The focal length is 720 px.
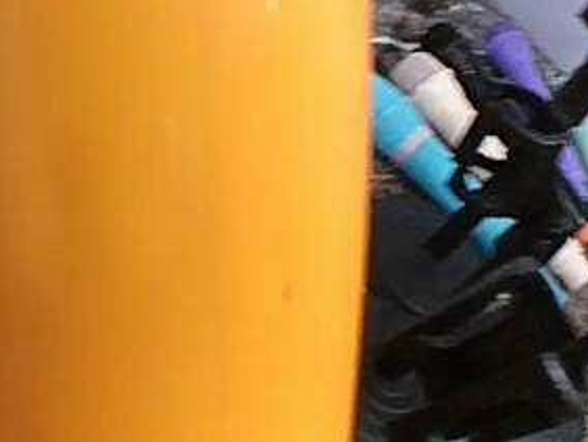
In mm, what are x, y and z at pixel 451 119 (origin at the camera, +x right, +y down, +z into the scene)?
(129, -80, 569)

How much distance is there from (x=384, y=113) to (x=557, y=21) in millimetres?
527

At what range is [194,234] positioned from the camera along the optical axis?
0.173ft

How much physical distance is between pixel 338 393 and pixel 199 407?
1.8 centimetres

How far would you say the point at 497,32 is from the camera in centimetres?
73.2

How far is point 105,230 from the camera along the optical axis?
0.163 ft

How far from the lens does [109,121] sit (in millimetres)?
48

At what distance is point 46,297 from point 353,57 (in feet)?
0.106

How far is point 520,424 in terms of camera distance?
306mm

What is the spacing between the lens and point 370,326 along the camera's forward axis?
405 mm

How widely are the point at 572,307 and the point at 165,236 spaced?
0.552m

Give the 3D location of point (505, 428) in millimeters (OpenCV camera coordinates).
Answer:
(99, 93, 310)

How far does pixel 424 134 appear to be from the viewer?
525 millimetres

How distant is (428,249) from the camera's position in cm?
47.0

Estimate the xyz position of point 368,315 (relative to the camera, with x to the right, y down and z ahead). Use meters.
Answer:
(0.043, 0.054, 0.411)

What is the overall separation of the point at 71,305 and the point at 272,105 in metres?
0.021

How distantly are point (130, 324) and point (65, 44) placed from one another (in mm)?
21

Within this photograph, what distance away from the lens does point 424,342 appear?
35.8 cm
